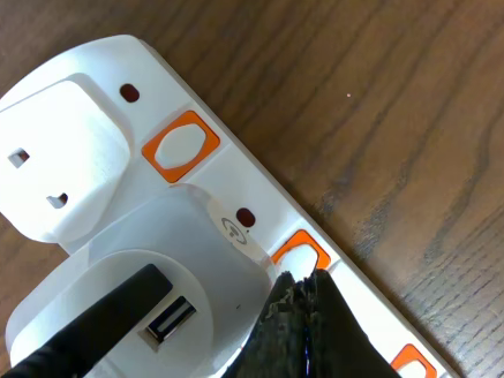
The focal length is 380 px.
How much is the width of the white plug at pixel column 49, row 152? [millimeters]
45 mm

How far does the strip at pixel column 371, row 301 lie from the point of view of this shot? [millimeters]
128 mm

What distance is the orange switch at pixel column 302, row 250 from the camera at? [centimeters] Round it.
13 cm

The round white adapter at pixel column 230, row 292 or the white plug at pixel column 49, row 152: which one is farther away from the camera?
The white plug

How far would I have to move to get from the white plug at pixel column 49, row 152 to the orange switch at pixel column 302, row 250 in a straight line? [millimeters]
86 mm

